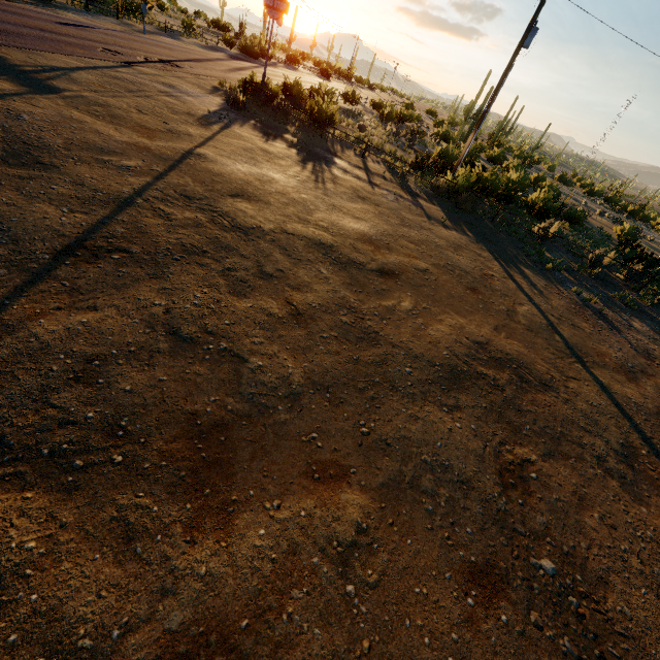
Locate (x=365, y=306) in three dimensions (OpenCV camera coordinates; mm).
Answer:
(714, -466, 6625)

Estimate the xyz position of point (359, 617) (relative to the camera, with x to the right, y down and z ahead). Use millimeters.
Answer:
(257, 2514, 2889)

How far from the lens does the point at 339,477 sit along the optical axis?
3795mm

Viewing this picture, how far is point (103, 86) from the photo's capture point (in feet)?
37.1

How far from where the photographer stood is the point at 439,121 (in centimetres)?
5356

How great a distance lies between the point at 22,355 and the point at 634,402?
36.0ft

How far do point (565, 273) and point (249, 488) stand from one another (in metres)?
15.5

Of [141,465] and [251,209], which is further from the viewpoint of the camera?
[251,209]

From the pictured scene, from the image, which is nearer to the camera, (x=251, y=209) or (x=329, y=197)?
(x=251, y=209)

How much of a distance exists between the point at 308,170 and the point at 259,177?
9.79 ft

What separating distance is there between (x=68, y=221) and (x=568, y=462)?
353 inches

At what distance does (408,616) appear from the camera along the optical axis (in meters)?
3.02

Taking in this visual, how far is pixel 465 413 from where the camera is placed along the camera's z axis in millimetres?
5277

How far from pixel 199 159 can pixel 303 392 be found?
7.99 meters

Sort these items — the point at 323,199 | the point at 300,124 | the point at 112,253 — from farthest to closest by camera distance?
the point at 300,124 > the point at 323,199 > the point at 112,253

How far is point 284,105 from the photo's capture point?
57.2 feet

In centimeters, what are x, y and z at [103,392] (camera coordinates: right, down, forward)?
(-247, 68, 360)

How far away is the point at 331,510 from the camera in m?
3.46

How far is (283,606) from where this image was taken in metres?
2.76

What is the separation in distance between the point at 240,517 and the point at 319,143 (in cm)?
1716

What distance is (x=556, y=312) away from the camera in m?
9.95

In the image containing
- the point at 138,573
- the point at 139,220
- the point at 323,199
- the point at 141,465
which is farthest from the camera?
the point at 323,199

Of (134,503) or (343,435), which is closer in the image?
(134,503)
